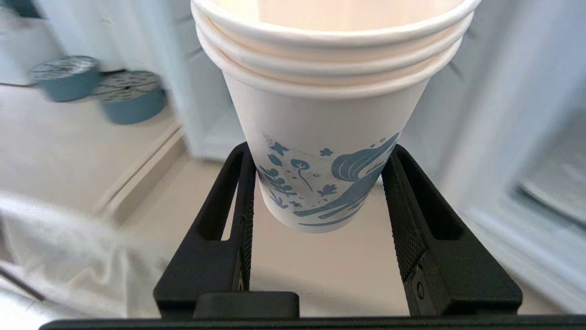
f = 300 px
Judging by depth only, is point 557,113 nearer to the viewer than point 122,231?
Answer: Yes.
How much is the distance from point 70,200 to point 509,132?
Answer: 54.2 cm.
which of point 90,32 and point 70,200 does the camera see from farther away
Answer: Point 90,32.
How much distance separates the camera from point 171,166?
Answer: 46.9 cm.
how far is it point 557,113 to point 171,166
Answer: 46.5 cm.
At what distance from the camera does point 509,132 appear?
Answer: 24.8 cm.
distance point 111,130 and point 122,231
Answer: 24.7 cm.
